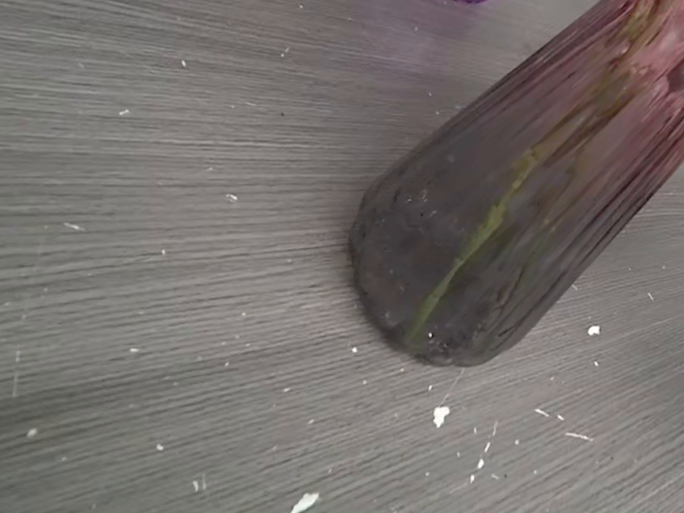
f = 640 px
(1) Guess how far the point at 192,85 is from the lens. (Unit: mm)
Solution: Relative to the camera, the point at 192,85 sits at a depth of 330 mm.
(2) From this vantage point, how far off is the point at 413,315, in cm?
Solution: Relative to the camera, the point at 413,315 sits at a depth of 29.6 cm.
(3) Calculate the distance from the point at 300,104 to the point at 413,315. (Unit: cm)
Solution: From the point at 300,104 to the point at 413,315 it is 13.0 cm.
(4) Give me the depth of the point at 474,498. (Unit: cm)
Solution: The distance between the lens and the point at 474,498 is 28.9 cm.
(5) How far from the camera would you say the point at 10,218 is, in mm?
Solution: In camera coordinates, the point at 10,218 has a depth of 266 mm.
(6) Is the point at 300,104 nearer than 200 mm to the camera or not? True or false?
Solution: False.
